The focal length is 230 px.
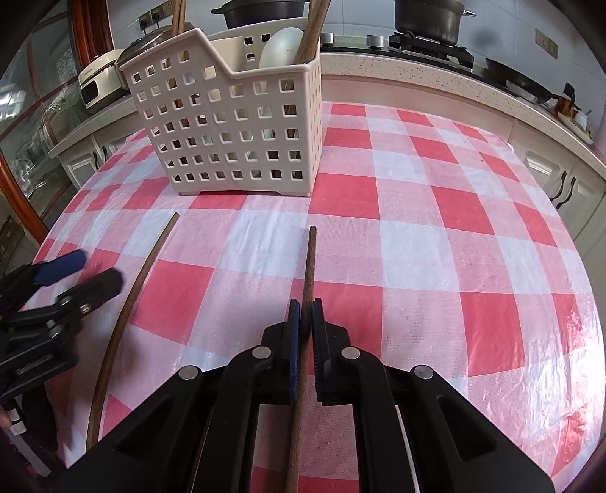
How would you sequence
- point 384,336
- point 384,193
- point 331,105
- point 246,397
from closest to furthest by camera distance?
point 246,397 → point 384,336 → point 384,193 → point 331,105

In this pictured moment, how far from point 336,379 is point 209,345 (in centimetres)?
8.6

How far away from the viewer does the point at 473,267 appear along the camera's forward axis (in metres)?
0.14

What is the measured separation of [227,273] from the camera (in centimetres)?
15.2

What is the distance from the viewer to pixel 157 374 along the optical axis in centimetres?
10.9

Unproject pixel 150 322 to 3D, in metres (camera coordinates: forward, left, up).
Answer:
(0.131, 0.106, -0.049)

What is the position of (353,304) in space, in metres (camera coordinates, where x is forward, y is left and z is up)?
(0.133, -0.029, -0.031)

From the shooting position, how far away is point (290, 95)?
12.2cm

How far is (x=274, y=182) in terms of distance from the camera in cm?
18.4

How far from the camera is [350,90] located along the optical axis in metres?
0.33

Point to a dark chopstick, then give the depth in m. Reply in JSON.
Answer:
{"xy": [310, 261], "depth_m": 0.150}

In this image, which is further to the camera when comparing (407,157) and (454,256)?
(407,157)

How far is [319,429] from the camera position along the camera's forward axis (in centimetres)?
9.2

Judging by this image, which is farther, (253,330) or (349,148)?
(349,148)

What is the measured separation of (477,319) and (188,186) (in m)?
0.26

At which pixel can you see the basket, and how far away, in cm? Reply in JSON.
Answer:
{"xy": [235, 125], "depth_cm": 14.4}

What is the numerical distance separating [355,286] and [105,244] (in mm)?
248

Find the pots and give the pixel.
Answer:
(424, 14)

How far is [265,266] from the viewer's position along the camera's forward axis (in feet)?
0.50

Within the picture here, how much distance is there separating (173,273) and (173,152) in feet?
0.34

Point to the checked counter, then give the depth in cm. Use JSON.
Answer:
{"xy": [435, 235], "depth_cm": 16.0}
